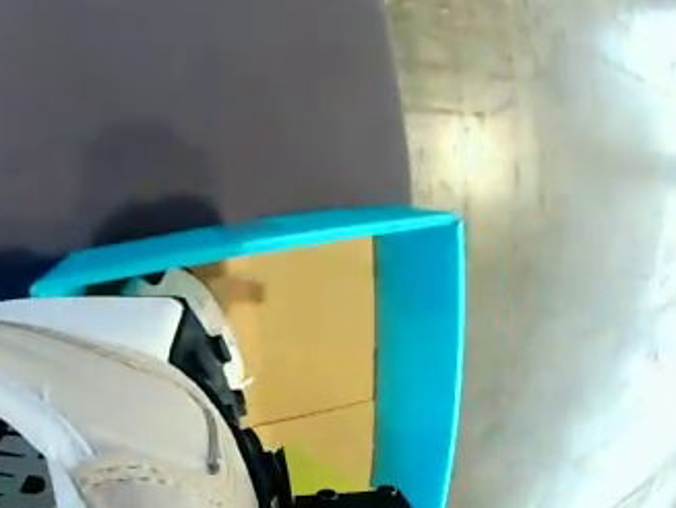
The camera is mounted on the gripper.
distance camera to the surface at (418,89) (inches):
52.6
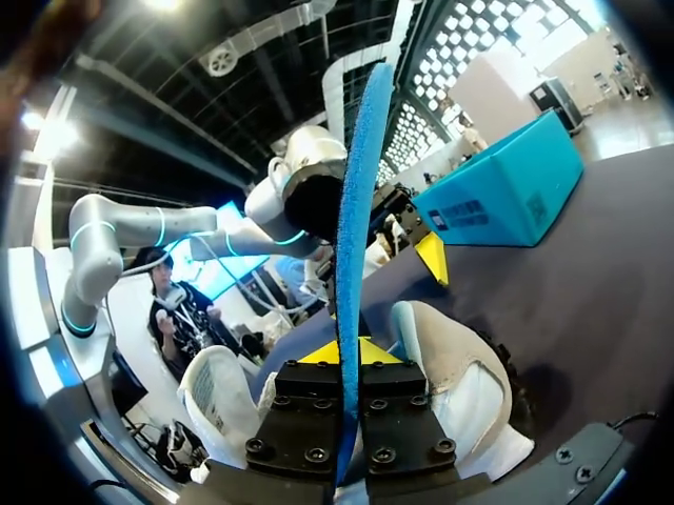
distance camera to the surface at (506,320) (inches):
7.2
